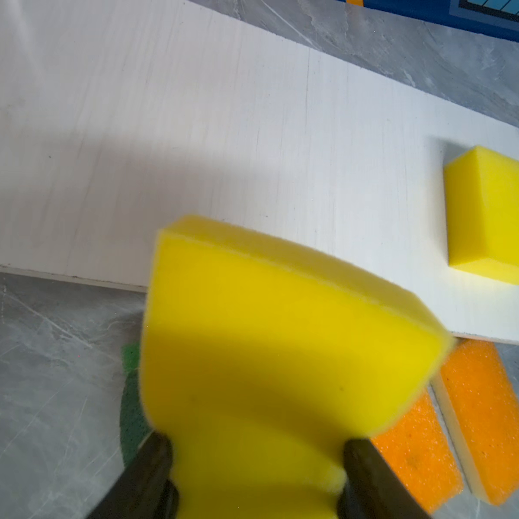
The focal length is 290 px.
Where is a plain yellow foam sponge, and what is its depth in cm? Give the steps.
Pixel: (292, 352)
Edge pixels: (141, 355), (395, 420)
Apparent size = sqrt((395 - 141)^2 + (420 - 355)^2) = 262 px
Actual size ≈ 6.6 cm
Distance = focal length * actual size / apparent size = 290 * 6.6 / 262 = 7.3 cm
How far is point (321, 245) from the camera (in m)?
0.19
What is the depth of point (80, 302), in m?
0.20
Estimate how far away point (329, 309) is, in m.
0.07
